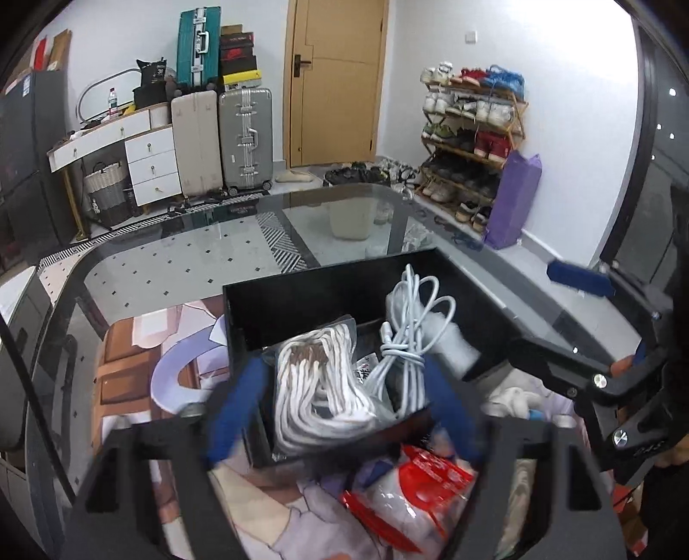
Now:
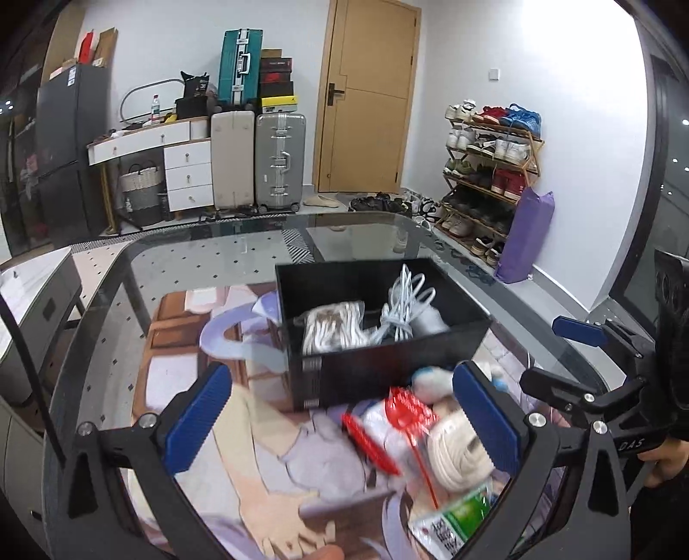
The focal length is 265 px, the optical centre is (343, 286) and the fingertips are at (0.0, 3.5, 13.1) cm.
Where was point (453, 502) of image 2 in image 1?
out of view
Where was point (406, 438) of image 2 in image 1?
[429, 516]
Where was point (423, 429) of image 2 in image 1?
[450, 502]
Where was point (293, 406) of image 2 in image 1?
[276, 484]
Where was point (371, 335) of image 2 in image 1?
[370, 376]
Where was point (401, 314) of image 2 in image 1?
[411, 342]
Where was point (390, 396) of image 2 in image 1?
[403, 460]
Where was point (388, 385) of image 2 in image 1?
[398, 441]
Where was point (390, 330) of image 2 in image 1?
[395, 362]
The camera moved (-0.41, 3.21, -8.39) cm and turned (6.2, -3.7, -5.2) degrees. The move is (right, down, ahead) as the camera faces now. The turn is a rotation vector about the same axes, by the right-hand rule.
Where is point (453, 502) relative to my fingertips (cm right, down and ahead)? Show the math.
Same point in image 1: out of view, so can't triangulate
Depth ≈ 13.6 cm
Right of the camera ≈ 8.3 cm
Down from the camera ≈ 16.2 cm
Offset = (right, down, depth) - fingertips = (8.3, 16.2, 13.6) - (0.0, 3.5, 13.1) = (8.3, 12.7, 0.5) cm
If I closed now, would that point be between the fingertips? no
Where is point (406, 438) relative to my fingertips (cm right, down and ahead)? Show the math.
Same point in image 1: (429, 516)
Lens distortion: too large to triangulate
Depth ≈ 16.5 cm
Right of the camera ≈ 4.6 cm
Down from the camera ≈ 11.0 cm
Offset = (right, down, depth) - fingertips = (4.6, 11.0, 16.5) - (0.0, 3.5, 13.1) = (4.6, 7.5, 3.4) cm
If I closed now, would that point be between the fingertips? no
